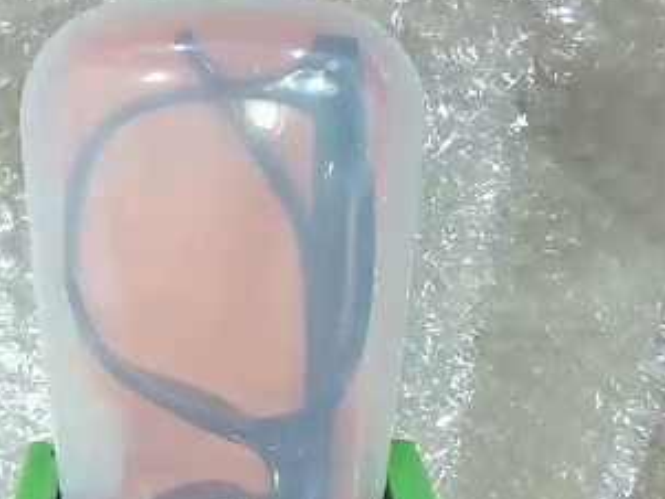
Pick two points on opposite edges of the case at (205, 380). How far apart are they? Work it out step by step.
Actual size ~ 5.7 cm
Edge pixels: (49, 380), (396, 380)
Size in the image = 396 - 49 = 347 px
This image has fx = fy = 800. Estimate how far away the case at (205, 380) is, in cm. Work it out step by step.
Depth = focal length * actual size / size in the image = 800 * 5.7 / 347 = 13.1 cm
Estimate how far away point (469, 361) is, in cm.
17.1
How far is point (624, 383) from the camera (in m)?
0.17
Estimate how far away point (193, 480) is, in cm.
12.9
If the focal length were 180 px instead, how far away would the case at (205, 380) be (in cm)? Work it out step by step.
Depth = focal length * actual size / size in the image = 180 * 5.7 / 347 = 3.0 cm
